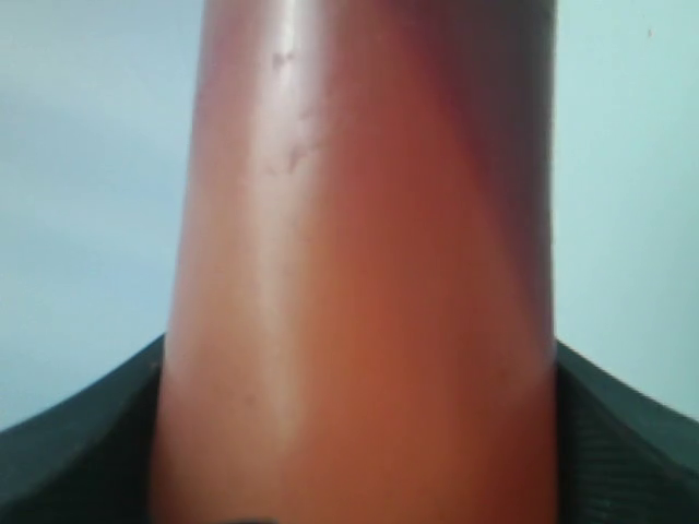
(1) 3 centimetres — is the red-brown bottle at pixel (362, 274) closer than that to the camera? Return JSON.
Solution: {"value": false}
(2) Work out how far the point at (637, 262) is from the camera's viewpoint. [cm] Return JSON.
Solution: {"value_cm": 34.8}
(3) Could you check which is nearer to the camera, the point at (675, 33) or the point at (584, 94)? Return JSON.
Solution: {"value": "point at (675, 33)"}
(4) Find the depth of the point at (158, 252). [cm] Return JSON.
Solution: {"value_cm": 50.7}
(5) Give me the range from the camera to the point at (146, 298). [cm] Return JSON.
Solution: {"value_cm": 52.0}
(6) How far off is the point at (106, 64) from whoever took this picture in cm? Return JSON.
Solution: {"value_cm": 41.9}
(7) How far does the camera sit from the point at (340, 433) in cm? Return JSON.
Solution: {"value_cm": 7.4}
